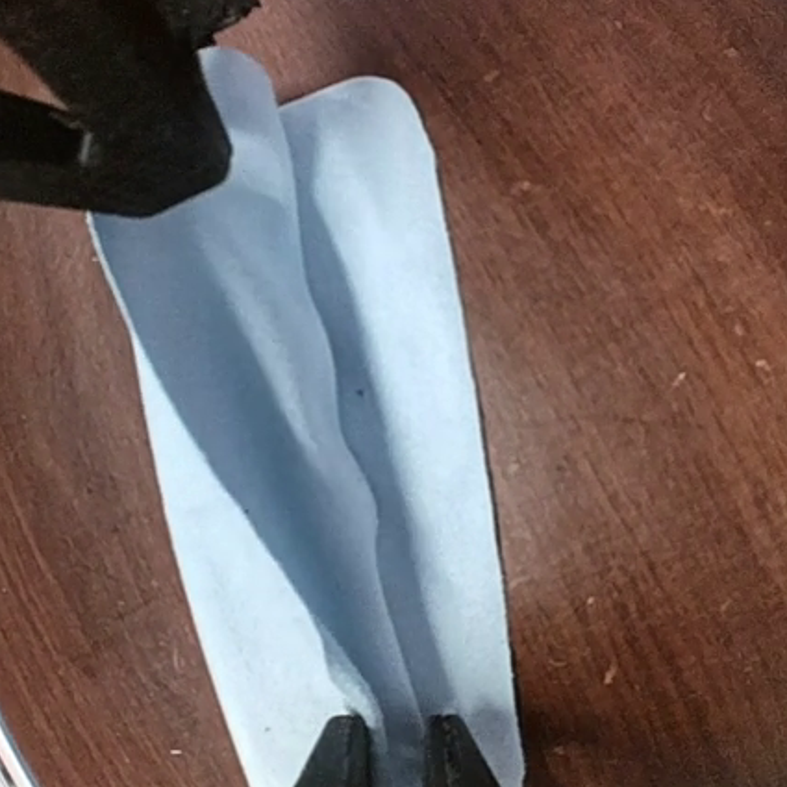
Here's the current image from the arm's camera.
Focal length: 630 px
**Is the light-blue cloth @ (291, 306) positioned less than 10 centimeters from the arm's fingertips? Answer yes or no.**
Yes

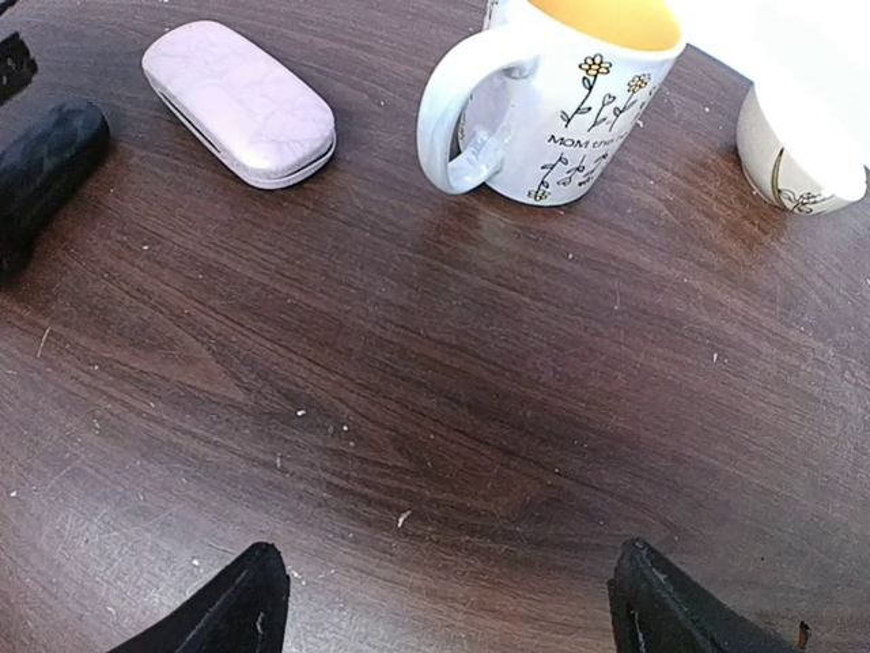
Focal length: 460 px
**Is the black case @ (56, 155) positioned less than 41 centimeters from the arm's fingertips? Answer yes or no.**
Yes

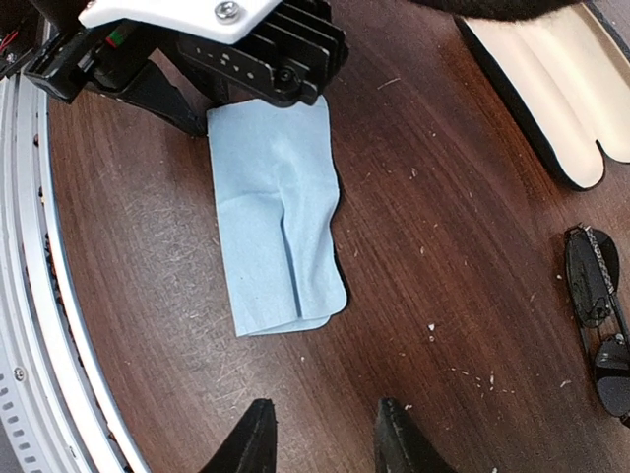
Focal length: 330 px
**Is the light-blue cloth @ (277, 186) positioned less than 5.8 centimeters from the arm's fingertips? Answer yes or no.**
No

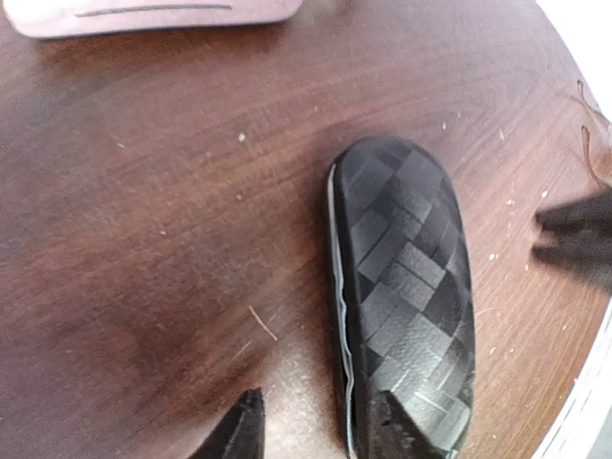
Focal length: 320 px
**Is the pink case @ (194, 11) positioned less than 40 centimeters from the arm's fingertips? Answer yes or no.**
Yes

